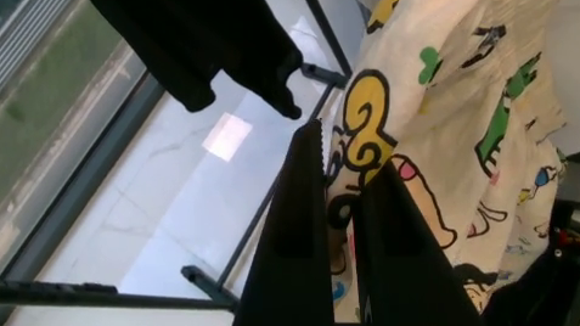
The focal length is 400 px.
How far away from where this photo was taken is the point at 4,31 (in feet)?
3.68

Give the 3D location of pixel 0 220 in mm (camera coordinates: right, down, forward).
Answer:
(-1008, 201, 1394)

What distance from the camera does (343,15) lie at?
1.34 m

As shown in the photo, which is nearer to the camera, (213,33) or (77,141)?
(213,33)

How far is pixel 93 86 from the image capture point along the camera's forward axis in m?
1.41

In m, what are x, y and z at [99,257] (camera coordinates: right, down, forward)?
(-0.676, 0.333, 1.421)

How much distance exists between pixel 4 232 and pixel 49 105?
49.7cm

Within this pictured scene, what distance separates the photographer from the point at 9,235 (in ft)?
4.74

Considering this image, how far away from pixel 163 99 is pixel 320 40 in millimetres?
644

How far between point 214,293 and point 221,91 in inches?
27.01

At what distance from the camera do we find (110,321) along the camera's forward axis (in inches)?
52.64

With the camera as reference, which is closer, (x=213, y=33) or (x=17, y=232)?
(x=213, y=33)

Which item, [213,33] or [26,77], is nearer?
[213,33]

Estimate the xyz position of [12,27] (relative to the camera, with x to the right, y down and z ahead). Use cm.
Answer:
(-80.4, -39.4, 113.3)

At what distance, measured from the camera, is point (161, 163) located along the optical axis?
143.5 cm

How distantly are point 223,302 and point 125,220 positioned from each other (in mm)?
493

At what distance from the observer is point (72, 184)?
1512 mm

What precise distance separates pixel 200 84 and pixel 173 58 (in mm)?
56

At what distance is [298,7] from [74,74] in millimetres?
810

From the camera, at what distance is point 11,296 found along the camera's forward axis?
55.0cm

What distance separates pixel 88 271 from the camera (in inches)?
55.97
